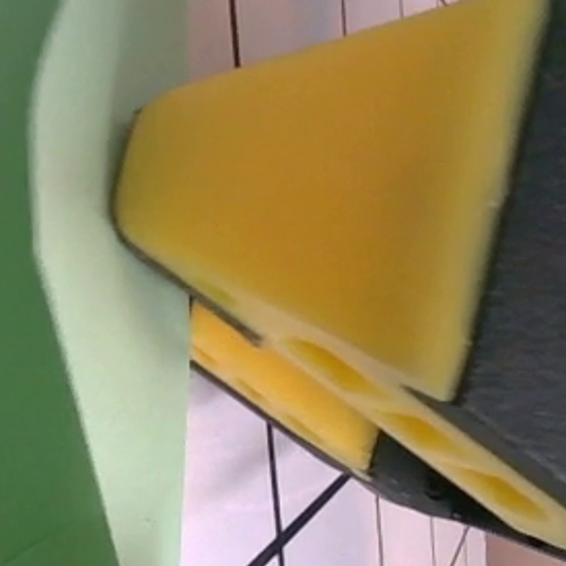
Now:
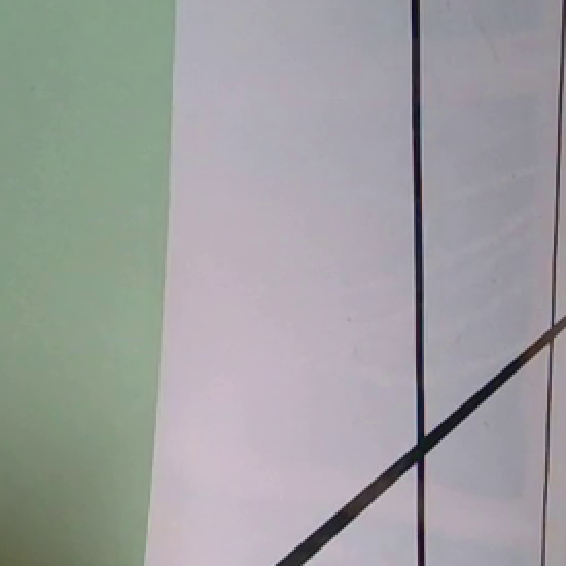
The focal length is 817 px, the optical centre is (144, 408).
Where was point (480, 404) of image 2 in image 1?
[323, 506]
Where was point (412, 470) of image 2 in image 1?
[274, 560]
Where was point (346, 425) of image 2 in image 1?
[222, 519]
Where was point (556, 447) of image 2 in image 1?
[387, 545]
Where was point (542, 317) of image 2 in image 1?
hidden
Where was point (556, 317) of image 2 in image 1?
hidden
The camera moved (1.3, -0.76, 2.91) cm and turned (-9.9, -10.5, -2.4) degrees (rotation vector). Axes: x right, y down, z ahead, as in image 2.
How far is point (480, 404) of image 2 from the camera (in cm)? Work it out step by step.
In image 1: (323, 506)
Lens distortion: small
With the camera's turn undone = (323, 506) rotated by (9.9, 10.5, 2.4) degrees = (485, 377)
Parallax in y = 377 − 404 = -27 px
Pixels from centre = 377 − 408 = -31 px
Depth = (focal length × move down − pixels from centre × move ahead) / parallax = (817 × (-0.76) − (-31) × 2.91) / (-27) = (-620.92 − (-90.21)) / (-27) = -530.71 / (-27) = 19.7 cm
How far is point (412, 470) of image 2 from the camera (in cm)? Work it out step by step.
In image 1: (274, 560)
Lens distortion: small
With the camera's turn undone = (274, 560) rotated by (9.9, 10.5, 2.4) degrees = (427, 429)
Parallax in y = 429 − 470 = -41 px
Pixels from centre = 429 − 408 = 21 px
Depth = (focal length × move down − pixels from centre × move ahead) / parallax = (817 × (-0.76) − 21 × 2.91) / (-41) = (-620.92 − 61.11) / (-41) = -682.03 / (-41) = 16.6 cm
